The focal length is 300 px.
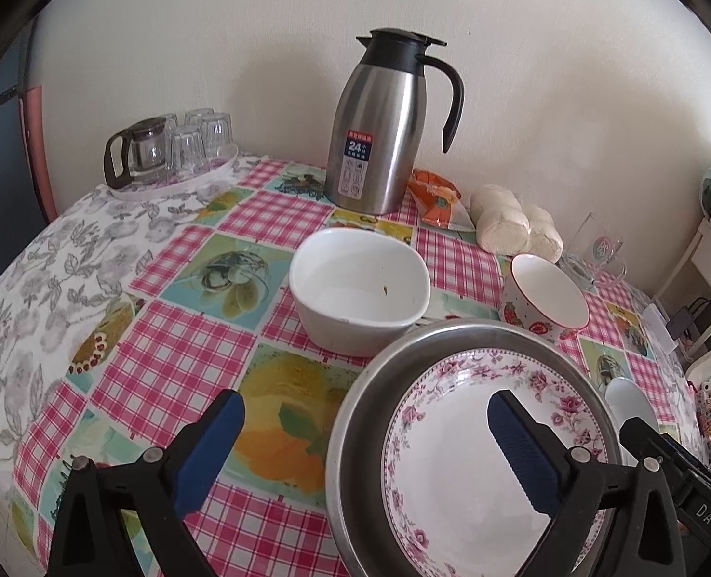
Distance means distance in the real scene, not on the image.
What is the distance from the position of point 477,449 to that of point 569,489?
139mm

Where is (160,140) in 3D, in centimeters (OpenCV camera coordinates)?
(-34.6, -26.8, 39.1)

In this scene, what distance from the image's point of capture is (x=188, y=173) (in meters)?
0.42

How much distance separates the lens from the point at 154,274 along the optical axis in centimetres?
27.3

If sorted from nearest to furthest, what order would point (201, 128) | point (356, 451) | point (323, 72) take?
point (356, 451) < point (201, 128) < point (323, 72)

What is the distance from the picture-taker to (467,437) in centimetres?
17.8

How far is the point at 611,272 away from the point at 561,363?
21.14 inches

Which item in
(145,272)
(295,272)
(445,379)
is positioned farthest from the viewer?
(145,272)

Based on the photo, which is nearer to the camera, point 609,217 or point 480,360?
point 480,360

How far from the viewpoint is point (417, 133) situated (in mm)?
368

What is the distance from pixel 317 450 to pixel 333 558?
3.16 inches

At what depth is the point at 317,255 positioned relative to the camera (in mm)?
263

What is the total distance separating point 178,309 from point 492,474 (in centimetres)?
29.9

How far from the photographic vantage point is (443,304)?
1.020 ft

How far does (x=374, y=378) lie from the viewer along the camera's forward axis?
0.568 feet

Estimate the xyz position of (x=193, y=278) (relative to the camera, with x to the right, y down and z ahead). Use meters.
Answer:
(-0.171, -0.013, 0.279)

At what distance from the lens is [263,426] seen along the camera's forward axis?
189mm

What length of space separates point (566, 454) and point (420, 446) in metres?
0.12

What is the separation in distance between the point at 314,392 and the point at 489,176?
0.50m

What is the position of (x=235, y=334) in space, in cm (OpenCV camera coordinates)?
(-10.4, 3.9, 24.1)

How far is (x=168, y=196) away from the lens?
0.39 metres

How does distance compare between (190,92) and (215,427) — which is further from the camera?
(190,92)

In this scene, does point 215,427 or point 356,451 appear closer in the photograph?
point 215,427
